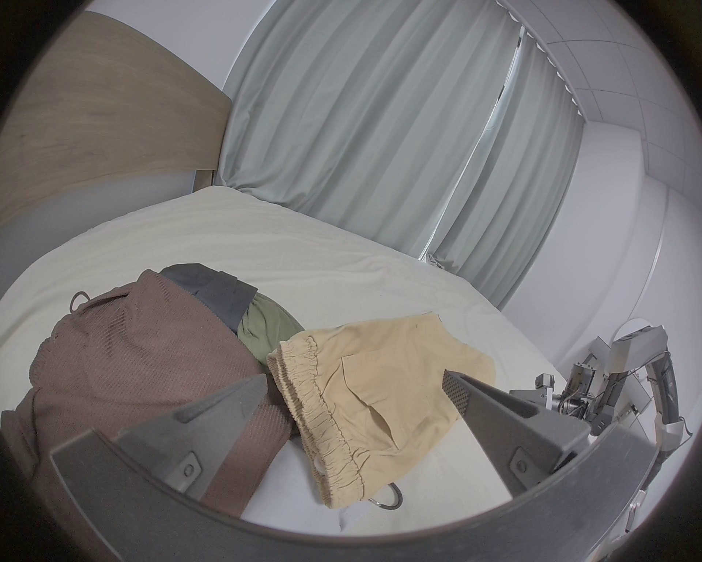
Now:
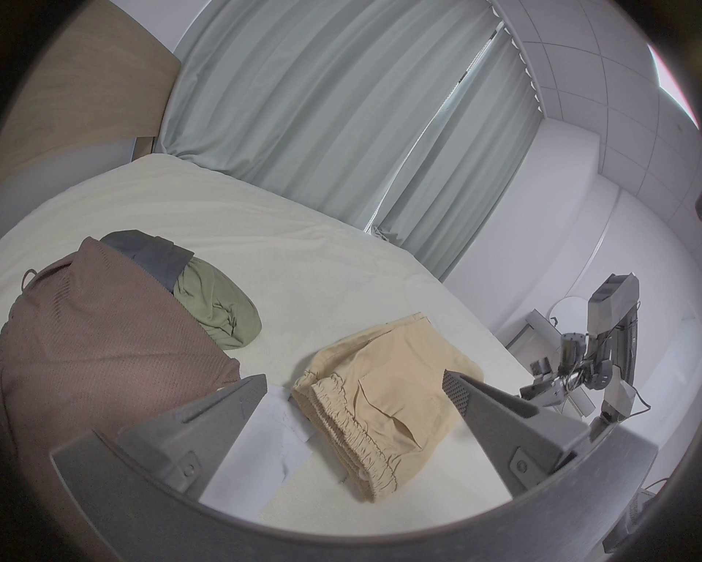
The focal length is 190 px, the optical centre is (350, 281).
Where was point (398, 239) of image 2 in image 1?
[454, 266]
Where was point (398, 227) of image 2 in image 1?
[454, 253]
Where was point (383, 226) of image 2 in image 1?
[439, 254]
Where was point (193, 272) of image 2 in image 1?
[258, 310]
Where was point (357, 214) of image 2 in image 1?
[411, 242]
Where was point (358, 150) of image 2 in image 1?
[410, 178]
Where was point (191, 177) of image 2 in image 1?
[251, 209]
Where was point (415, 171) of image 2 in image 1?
[468, 194]
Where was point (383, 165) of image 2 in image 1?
[435, 191]
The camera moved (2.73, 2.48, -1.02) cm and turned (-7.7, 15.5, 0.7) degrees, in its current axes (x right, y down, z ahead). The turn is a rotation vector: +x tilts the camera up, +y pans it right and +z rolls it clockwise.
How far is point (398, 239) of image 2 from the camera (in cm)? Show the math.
Same point in image 1: (454, 266)
Lens distortion: too large to triangulate
Depth ≈ 160.9 cm
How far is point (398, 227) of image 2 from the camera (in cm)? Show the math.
Same point in image 1: (454, 253)
Lens distortion: too large to triangulate
Depth ≈ 151.1 cm
